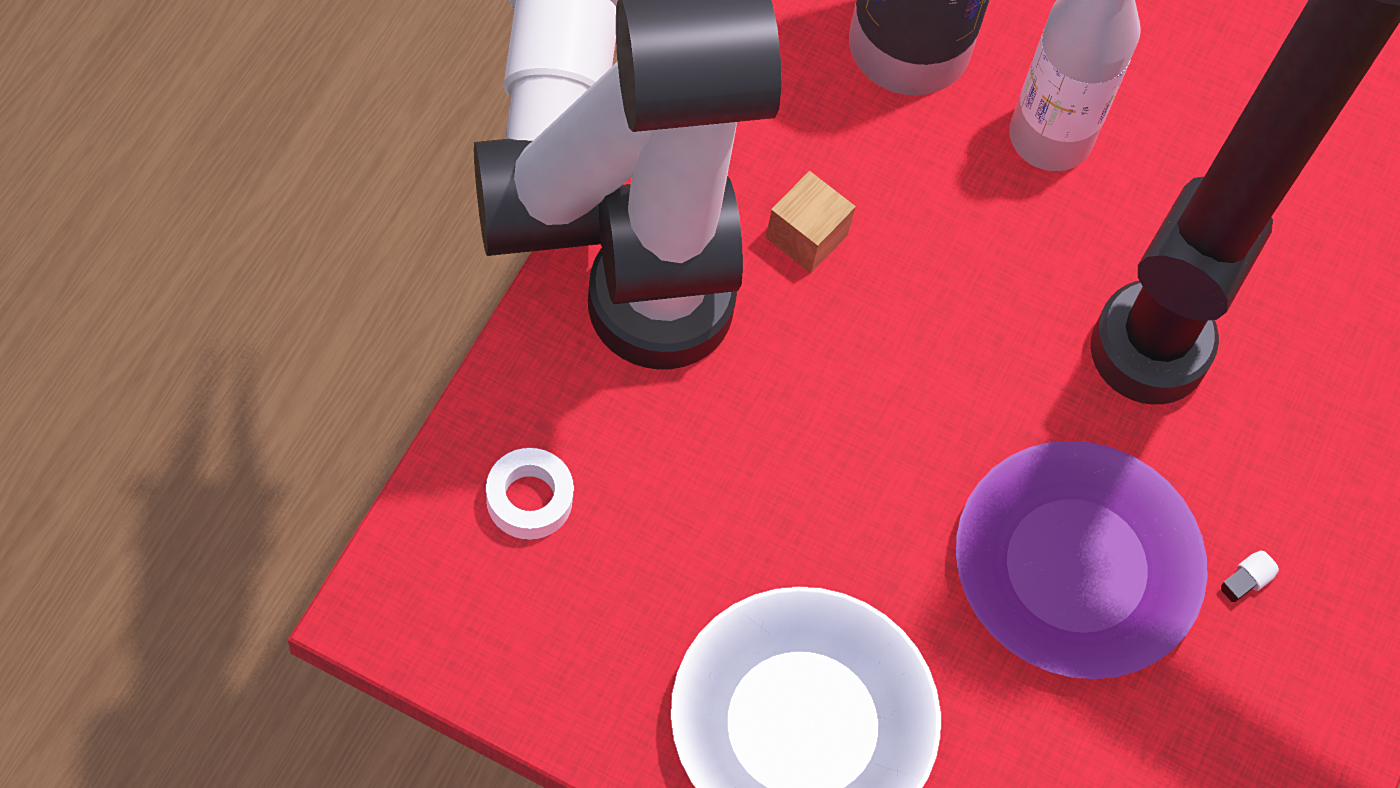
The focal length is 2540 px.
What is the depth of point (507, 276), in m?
2.480
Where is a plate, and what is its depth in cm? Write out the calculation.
Position in the image: (805, 697)
Endpoints: (674, 687), (935, 687)
Apparent span = 935 - 674 = 261 px
Physical span ≈ 16.2 cm
Distance from the camera = focal length · physical span / apparent span = 2540 · 16.2 / 261 = 157.7 cm
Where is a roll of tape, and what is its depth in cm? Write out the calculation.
Position in the image: (532, 467)
Endpoints: (529, 448), (529, 538)
Apparent span = 538 - 448 = 90 px
Physical span ≈ 5.9 cm
Distance from the camera = focal length · physical span / apparent span = 2540 · 5.9 / 90 = 166.5 cm
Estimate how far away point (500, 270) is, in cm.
248.2
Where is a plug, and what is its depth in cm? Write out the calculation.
Position in the image: (1250, 576)
Endpoints: (1226, 595), (1271, 559)
Apparent span = √((1271 - 1226)² + (595 - 559)²) = 58 px
Physical span ≈ 3.9 cm
Distance from the camera = focal length · physical span / apparent span = 2540 · 3.9 / 58 = 170.8 cm
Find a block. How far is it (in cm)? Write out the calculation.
Position in the image: (810, 222)
Endpoints: (785, 253), (834, 190)
Apparent span = √((834 - 785)² + (253 - 190)²) = 80 px
Physical span ≈ 5.4 cm
Distance from the camera = focal length · physical span / apparent span = 2540 · 5.4 / 80 = 171.4 cm
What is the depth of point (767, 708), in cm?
157.6
